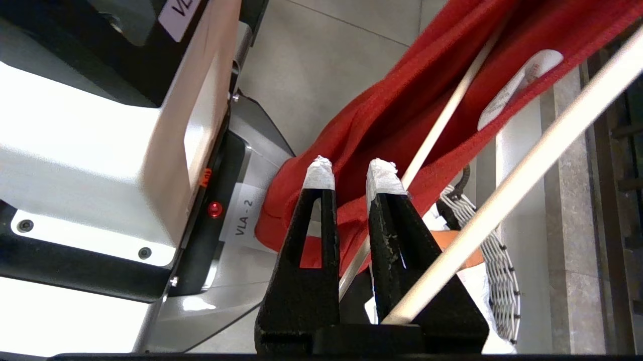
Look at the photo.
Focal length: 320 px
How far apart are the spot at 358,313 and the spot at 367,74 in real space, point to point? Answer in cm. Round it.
They're about 73 cm apart.
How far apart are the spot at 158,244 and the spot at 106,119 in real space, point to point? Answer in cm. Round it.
They're about 22 cm apart.
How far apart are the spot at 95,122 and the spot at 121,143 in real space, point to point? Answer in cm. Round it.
They're about 1 cm apart.
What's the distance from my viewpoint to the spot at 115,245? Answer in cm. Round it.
28 cm, roughly.
